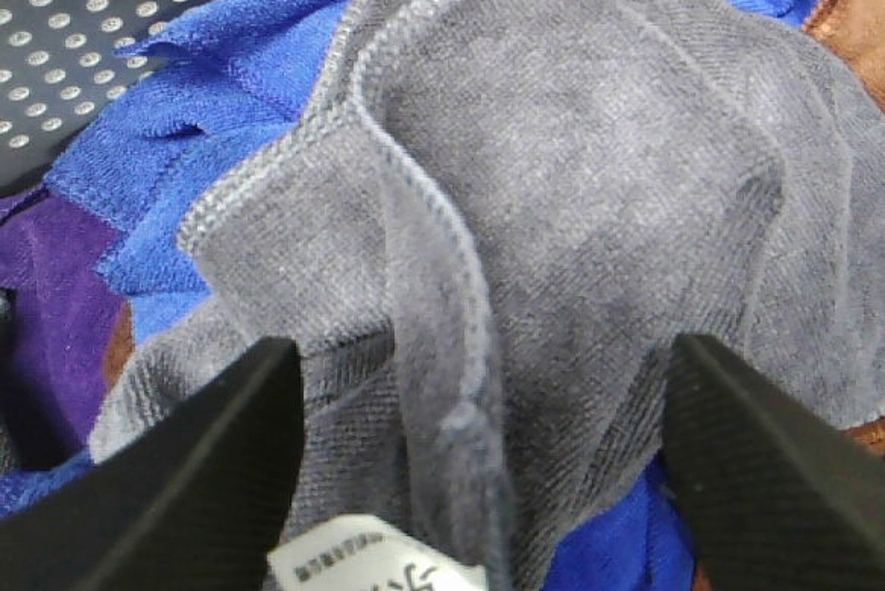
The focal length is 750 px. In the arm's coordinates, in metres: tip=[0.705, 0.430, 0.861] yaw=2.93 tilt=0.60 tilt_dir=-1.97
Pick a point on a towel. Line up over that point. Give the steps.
Towel: at (607, 166)
Spot straight below the gripper: (482, 389)
Offset right in the picture ≈ 0.027 m
Offset up in the picture ≈ 0.043 m
Picture right, in the arm's axes = (cos(yaw), sin(yaw)) = (cos(2.93), sin(2.93)) = (-0.978, 0.210)
Picture up, in the arm's axes = (-sin(yaw), cos(yaw)) = (-0.210, -0.978)
Move = offset right * picture right + offset up * picture up = 0.027 * (-0.978, 0.210) + 0.043 * (-0.210, -0.978) = (-0.035, -0.036) m
Goal = tip + move = (0.705, 0.430) + (-0.035, -0.036) = (0.670, 0.394) m
Distance to move = sqrt((-0.035)^2 + (-0.036)^2) = 0.050 m
Lined up already (within 0.02 m)? 0.050 >= 0.02, so no
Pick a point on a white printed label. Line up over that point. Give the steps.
White printed label: at (366, 562)
Spot straight below the gripper: (482, 389)
Offset right in the picture ≈ -0.018 m
Offset up in the picture ≈ -0.023 m
Picture right, in the arm's axes = (cos(yaw), sin(yaw)) = (cos(2.93), sin(2.93)) = (-0.978, 0.210)
Picture up, in the arm's axes = (-sin(yaw), cos(yaw)) = (-0.210, -0.978)
Move = offset right * picture right + offset up * picture up = -0.018 * (-0.978, 0.210) + (-0.023) * (-0.210, -0.978) = (0.022, 0.019) m
Goal = tip + move = (0.705, 0.430) + (0.022, 0.019) = (0.727, 0.449) m
Distance to move = sqrt(0.022^2 + 0.019^2) = 0.029 m
Lined up already (within 0.02 m)? 0.029 >= 0.02, so no
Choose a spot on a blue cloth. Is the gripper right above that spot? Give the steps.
Blue cloth: at (229, 44)
Spot straight below the gripper: (482, 389)
Offset right in the picture ≈ -0.062 m
Offset up in the picture ≈ 0.092 m
Picture right, in the arm's axes = (cos(yaw), sin(yaw)) = (cos(2.93), sin(2.93)) = (-0.978, 0.210)
Picture up, in the arm's axes = (-sin(yaw), cos(yaw)) = (-0.210, -0.978)
Move = offset right * picture right + offset up * picture up = -0.062 * (-0.978, 0.210) + 0.092 * (-0.210, -0.978) = (0.041, -0.103) m
Goal = tip + move = (0.705, 0.430) + (0.041, -0.103) = (0.746, 0.327) m
Distance to move = sqrt(0.041^2 + (-0.103)^2) = 0.111 m
Lined up (within 0.02 m)? 0.111 >= 0.02, so no
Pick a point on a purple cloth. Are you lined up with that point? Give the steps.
Purple cloth: at (46, 303)
Spot straight below the gripper: (482, 389)
Offset right in the picture ≈ -0.112 m
Offset up in the picture ≈ 0.020 m
Picture right, in the arm's axes = (cos(yaw), sin(yaw)) = (cos(2.93), sin(2.93)) = (-0.978, 0.210)
Picture up, in the arm's axes = (-sin(yaw), cos(yaw)) = (-0.210, -0.978)
Move = offset right * picture right + offset up * picture up = -0.112 * (-0.978, 0.210) + 0.020 * (-0.210, -0.978) = (0.105, -0.043) m
Goal = tip + move = (0.705, 0.430) + (0.105, -0.043) = (0.810, 0.387) m
Distance to move = sqrt(0.105^2 + (-0.043)^2) = 0.113 m
Lined up (within 0.02 m)? 0.113 >= 0.02, so no
